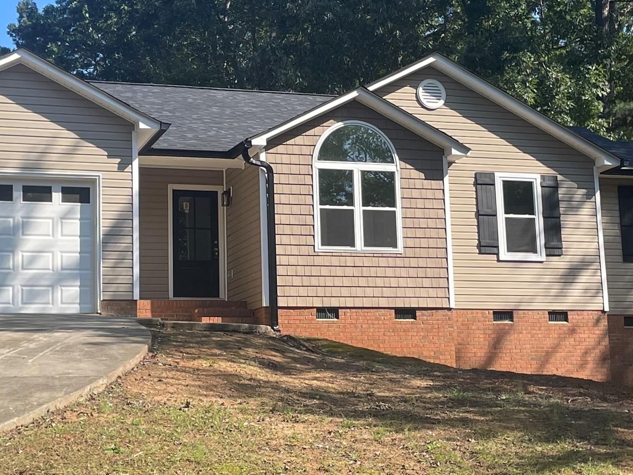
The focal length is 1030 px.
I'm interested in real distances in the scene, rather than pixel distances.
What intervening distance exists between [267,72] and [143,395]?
87.9 feet

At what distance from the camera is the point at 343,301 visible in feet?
56.3

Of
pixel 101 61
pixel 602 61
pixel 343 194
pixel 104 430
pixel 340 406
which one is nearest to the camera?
pixel 104 430

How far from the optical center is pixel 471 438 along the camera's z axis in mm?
9452

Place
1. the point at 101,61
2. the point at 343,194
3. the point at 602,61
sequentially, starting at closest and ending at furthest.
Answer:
1. the point at 343,194
2. the point at 602,61
3. the point at 101,61

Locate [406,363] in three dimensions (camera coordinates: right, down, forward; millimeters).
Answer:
(1249, 1749, 14426)

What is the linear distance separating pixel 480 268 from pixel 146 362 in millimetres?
8302

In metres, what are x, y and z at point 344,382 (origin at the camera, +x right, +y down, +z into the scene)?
(0.31, 1.65, 11.81)

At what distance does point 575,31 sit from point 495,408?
76.4 ft

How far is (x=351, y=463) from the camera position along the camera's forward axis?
27.7ft

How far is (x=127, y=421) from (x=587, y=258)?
12188mm

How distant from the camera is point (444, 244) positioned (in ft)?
59.0

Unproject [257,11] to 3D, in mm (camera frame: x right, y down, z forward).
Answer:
(-2120, -8088, 36848)

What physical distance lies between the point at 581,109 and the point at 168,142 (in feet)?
52.1

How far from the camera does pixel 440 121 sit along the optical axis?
61.8 ft

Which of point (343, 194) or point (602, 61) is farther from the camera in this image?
point (602, 61)

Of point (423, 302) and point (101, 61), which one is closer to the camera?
point (423, 302)

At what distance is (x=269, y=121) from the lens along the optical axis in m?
19.7

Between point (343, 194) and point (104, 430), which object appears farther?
point (343, 194)

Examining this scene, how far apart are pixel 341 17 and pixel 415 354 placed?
18.2 metres

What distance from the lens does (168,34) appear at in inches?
1540

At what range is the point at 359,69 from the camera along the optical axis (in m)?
34.3

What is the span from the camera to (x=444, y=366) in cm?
1484
